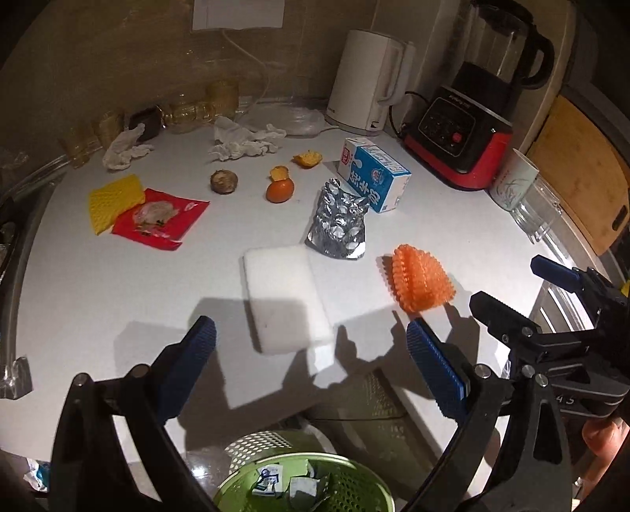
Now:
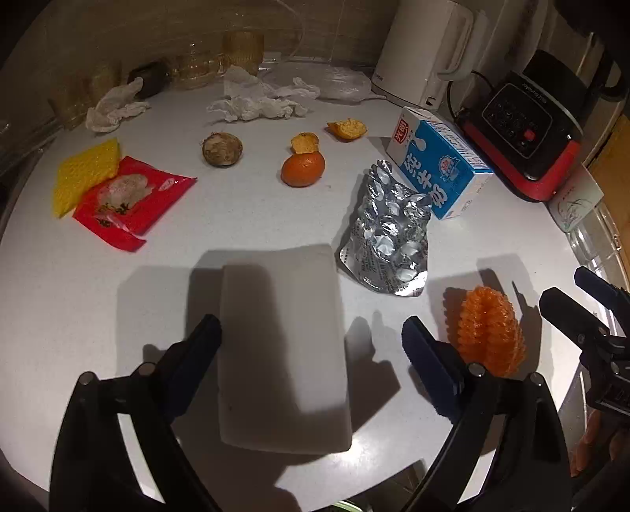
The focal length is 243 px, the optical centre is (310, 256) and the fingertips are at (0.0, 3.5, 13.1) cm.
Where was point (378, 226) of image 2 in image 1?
[332, 221]
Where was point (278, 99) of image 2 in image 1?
[256, 142]
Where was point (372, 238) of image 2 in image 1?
[328, 228]
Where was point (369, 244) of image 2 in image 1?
[327, 231]
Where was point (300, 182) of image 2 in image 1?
[279, 200]
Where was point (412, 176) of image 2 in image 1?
[356, 186]
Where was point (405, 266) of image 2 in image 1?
[350, 241]
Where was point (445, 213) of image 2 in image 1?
[381, 207]
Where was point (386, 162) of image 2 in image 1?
[335, 180]
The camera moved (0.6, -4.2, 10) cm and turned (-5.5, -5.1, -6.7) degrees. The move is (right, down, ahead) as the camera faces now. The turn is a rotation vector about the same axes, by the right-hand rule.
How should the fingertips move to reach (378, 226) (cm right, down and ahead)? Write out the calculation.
Match in image 1: (332, 221)
Lens distortion: small
With the camera's turn undone = (332, 221) rotated by (5.5, 5.1, 6.7) degrees = (360, 200)
Disparity in y = 200 - 226 = -26 px
Pixels from centre = 200 - 256 = -56 px
Depth = (focal length × move down - pixels from centre × move ahead) / disparity = (243 × (-4.2) - (-56) × 10) / (-26) = (-1020.6 - (-560)) / (-26) = -460.6 / (-26) = 17.7 cm
Right of the camera = (x - centre x) × depth / focal length = (378 - 310) × 17.7 / 243 = 5.0 cm
Down from the camera = (y - centre y) × depth / focal length = (226 - 256) × 17.7 / 243 = -2.2 cm
Offset = (right, down, depth) - fingertips = (5.0, -2.2, 17.7) - (0.0, 3.5, 13.1) = (5.0, -5.7, 4.6) cm
Would closing now pinch that exact spot? no
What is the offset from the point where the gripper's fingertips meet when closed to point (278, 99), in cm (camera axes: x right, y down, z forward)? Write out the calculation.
Match in image 1: (256, 142)
Lens distortion: noticeable, but triangulation still works here
With the camera's turn undone = (256, 142) rotated by (5.5, 5.1, 6.7) degrees = (292, 109)
Disparity in x = 292 - 278 = 14 px
Pixels from centre = 292 - 310 = -18 px
Depth = (focal length × move right - pixels from centre × move ahead) / disparity = (243 × 0.6 - (-18) × 10) / 14 = (145.8 - (-180)) / 14 = 325.8 / 14 = 23.3 cm
Right of the camera ≈ -3.7 cm
Down from the camera ≈ -17.8 cm
Offset = (right, down, depth) - fingertips = (-3.7, -17.8, 23.3) - (0.0, 3.5, 13.1) = (-3.7, -21.3, 10.2) cm
Would closing now pinch that exact spot? no
